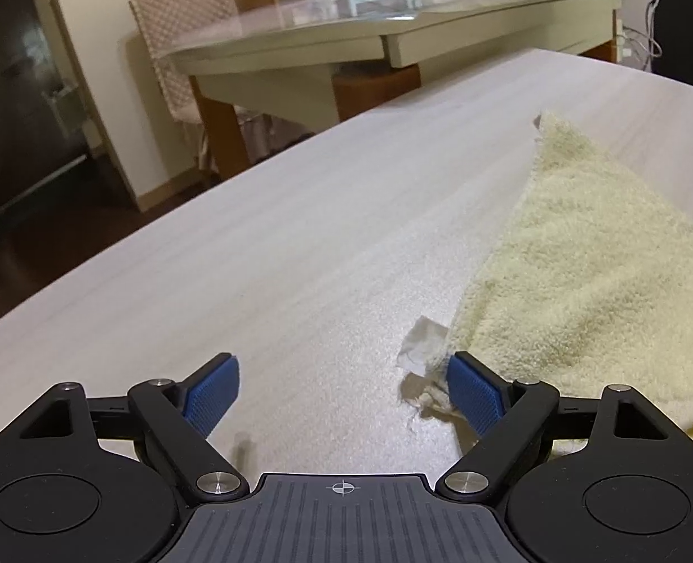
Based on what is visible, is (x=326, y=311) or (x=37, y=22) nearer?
(x=326, y=311)

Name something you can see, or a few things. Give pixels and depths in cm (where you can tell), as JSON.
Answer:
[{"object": "pale yellow towel", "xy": [594, 270], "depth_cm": 19.5}, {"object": "covered chair", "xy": [183, 38]}, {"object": "white table", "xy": [257, 236], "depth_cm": 28.3}, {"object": "white label", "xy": [423, 348], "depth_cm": 18.8}]

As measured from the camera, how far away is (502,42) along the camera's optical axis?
54.7 centimetres

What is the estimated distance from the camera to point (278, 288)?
239mm

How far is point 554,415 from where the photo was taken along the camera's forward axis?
8.9 centimetres

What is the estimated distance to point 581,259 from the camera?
0.20 m

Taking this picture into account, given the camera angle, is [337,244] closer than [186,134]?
Yes

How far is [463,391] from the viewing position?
0.13 meters

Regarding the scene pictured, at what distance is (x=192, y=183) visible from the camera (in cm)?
189.0

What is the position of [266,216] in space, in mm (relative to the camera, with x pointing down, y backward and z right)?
(-47, -302, -59)

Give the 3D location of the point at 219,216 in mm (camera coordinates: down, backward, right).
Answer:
(-50, -316, -99)

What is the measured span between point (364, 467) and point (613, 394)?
98mm

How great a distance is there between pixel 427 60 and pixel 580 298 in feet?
1.35

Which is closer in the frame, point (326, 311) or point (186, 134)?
point (326, 311)

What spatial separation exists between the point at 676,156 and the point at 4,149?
3.47 metres

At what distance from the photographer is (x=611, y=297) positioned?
17.7 cm

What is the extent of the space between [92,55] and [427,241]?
1.77m

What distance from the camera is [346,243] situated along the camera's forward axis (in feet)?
0.84
